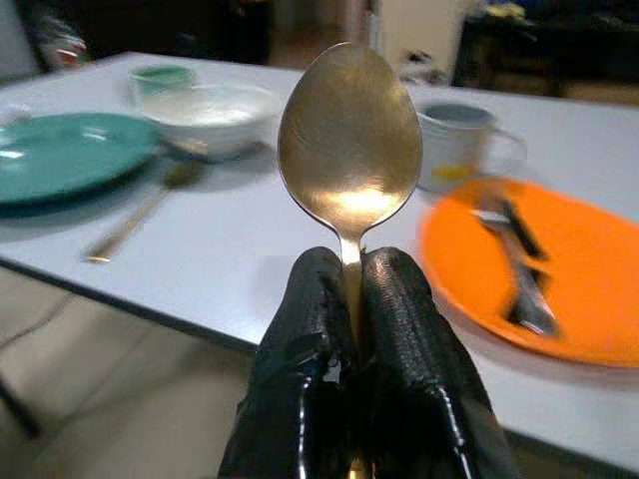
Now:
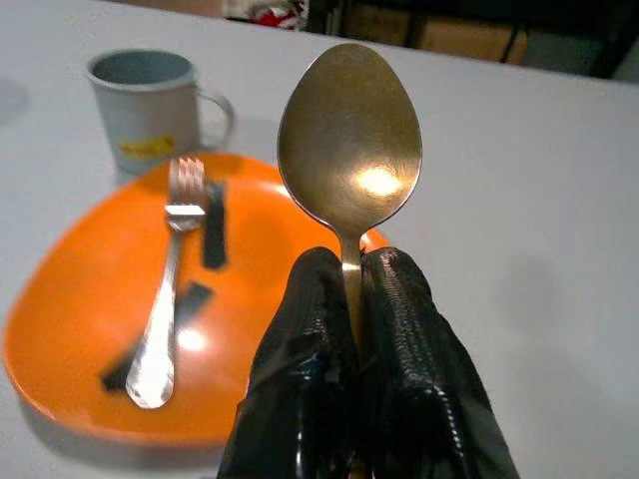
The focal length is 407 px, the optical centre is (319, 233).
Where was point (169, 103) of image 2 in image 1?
[484, 138]
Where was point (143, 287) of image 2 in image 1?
[492, 267]
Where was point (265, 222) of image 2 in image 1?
[561, 230]
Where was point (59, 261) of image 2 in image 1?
[430, 244]
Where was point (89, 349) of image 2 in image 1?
[482, 301]
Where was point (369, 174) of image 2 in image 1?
moved
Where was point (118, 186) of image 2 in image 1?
[428, 200]
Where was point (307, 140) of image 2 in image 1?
moved
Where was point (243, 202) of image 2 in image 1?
[535, 215]
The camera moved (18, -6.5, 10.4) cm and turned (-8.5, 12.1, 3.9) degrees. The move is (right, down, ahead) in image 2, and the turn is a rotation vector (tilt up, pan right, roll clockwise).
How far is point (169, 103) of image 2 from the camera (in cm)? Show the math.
In image 1: (484, 138)
Lens distortion: small
Corrected for the turn = (484, 138) rotated by (8.5, -12.1, -3.9) degrees = (387, 71)
Parallax in x = 387 - 169 = 218 px
Pixels from centre = 387 - 319 = 68 px
Depth = (focal length * move right - pixels from centre * move ahead) / parallax = (407 * 18 - 68 * 10.4) / 218 = (7326 - 707.2) / 218 = 6618.8 / 218 = 30.4 cm
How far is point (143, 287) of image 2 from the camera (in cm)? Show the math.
In image 1: (492, 267)
Lens distortion: small
Corrected for the turn = (492, 267) rotated by (8.5, -12.1, -3.9) degrees = (397, 198)
Parallax in x = 397 - 143 = 254 px
Pixels from centre = 397 - 319 = 78 px
Depth = (focal length * move right - pixels from centre * move ahead) / parallax = (407 * 18 - 78 * 10.4) / 254 = (7326 - 811.2) / 254 = 6514.8 / 254 = 25.6 cm
